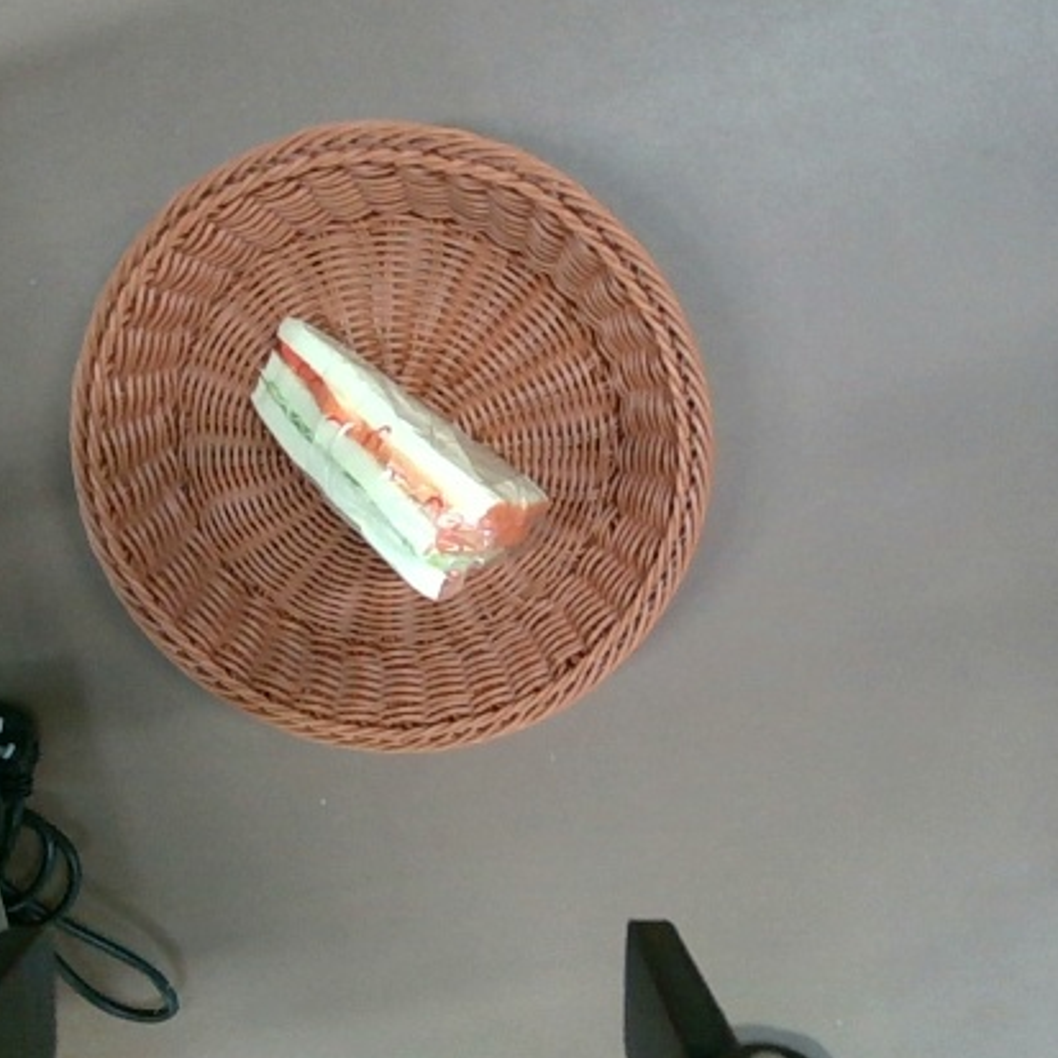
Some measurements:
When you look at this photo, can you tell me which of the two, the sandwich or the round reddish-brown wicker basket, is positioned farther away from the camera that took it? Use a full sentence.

Comparing the round reddish-brown wicker basket and the sandwich, the more distant object is the round reddish-brown wicker basket.

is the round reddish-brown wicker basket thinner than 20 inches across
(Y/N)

Y.

